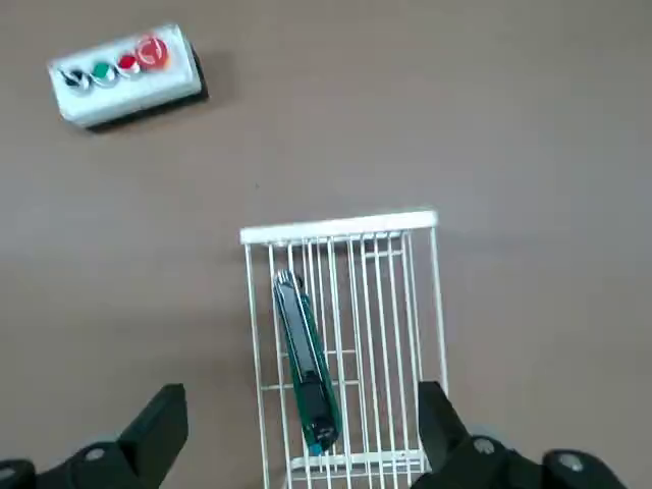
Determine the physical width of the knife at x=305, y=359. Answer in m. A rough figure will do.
Approximately 0.04 m

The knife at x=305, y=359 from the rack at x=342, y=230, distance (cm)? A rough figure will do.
Approximately 16 cm

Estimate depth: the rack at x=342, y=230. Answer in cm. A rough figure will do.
Approximately 35 cm

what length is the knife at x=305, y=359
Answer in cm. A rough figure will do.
Approximately 20 cm

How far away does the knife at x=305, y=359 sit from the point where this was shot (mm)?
Approximately 422 mm

